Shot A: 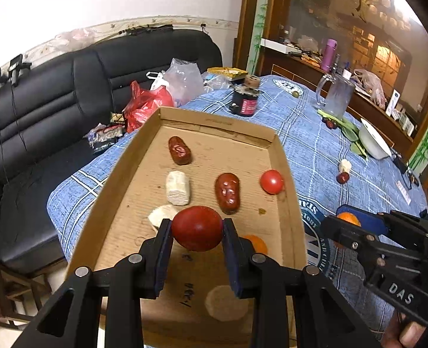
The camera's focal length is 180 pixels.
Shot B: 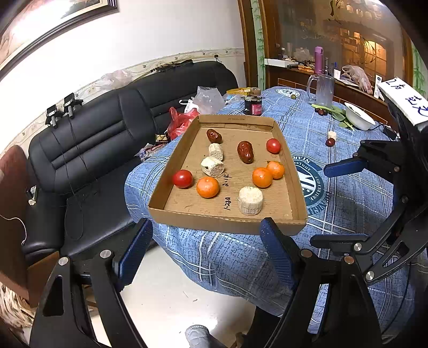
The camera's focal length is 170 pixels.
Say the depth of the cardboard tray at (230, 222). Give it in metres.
0.182
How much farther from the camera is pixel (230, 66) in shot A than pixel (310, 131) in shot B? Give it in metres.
1.125
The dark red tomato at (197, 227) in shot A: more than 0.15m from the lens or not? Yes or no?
no
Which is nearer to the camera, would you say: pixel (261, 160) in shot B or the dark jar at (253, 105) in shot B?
pixel (261, 160) in shot B
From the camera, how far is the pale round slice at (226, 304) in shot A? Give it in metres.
0.113
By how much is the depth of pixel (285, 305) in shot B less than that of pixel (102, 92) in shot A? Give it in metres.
0.636
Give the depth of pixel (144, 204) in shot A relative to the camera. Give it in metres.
0.192
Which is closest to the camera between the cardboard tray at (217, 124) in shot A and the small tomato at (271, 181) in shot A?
small tomato
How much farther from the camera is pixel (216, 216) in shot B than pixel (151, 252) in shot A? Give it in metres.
0.100
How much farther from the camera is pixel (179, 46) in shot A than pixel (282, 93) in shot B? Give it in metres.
0.328
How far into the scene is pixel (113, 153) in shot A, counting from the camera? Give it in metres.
0.241
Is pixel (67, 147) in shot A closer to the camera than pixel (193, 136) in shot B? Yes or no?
no
